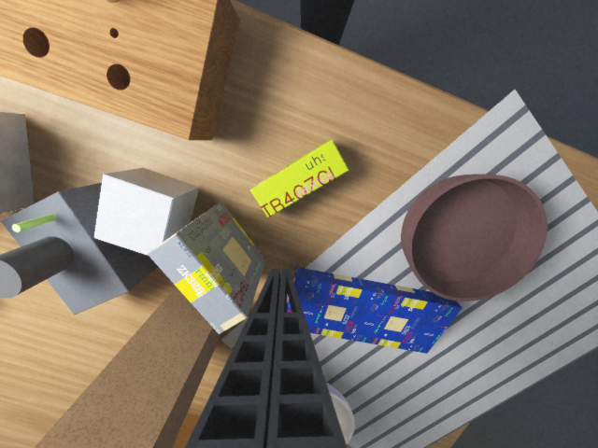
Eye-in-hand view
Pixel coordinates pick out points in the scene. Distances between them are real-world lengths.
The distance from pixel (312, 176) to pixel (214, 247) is 0.087m.
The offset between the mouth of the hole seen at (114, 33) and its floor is 0.005m.
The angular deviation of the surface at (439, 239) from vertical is 90°.
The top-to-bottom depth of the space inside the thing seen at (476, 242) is 0.024m.
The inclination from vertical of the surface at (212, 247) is 0°.
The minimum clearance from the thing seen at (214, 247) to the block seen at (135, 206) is 0.007m.
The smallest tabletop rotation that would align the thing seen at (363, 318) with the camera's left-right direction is 11°.
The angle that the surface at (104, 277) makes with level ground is 0°.
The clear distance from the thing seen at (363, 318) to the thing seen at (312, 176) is 0.057m.
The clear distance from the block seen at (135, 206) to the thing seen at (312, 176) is 0.048m.
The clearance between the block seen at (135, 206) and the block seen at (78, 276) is 0.004m.
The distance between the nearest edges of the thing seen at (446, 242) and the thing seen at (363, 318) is 0.009m.
